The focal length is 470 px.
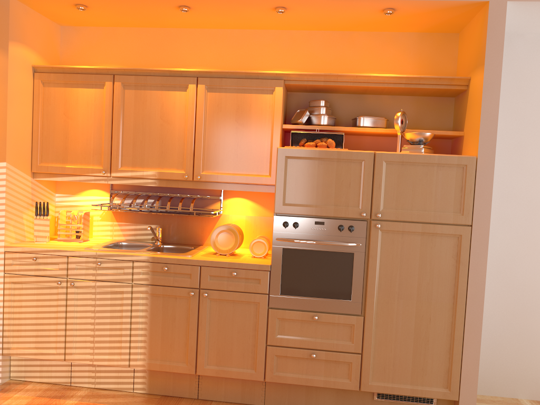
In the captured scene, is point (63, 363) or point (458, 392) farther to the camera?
point (63, 363)

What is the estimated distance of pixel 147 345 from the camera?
3.07 m

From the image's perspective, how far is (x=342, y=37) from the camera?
3414mm

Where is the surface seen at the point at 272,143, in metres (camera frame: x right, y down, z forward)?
(0.02, -0.40, 3.17)

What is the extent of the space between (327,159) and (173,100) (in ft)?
3.85

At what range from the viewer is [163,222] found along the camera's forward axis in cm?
363

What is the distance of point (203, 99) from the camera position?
3.21 m

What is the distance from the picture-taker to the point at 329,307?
2.92m

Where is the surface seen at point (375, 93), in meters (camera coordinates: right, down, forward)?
(0.75, -0.78, 3.34)

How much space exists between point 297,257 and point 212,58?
5.46 feet

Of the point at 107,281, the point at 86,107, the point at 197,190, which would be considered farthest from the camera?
the point at 197,190

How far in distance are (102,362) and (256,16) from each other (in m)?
2.55

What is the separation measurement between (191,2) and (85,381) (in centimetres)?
264

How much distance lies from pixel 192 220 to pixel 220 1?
1571mm

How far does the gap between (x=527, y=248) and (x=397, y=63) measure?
1.62 meters

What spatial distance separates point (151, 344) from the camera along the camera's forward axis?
10.1 ft

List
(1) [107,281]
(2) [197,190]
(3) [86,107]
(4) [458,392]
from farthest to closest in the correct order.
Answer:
(2) [197,190] → (3) [86,107] → (1) [107,281] → (4) [458,392]

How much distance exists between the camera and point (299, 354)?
295 centimetres

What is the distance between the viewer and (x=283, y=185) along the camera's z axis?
9.55 feet

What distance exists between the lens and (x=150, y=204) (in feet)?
11.9

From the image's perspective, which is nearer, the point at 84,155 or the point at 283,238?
the point at 283,238

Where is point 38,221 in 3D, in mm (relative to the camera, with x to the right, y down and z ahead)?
(-1656, 138, 3342)
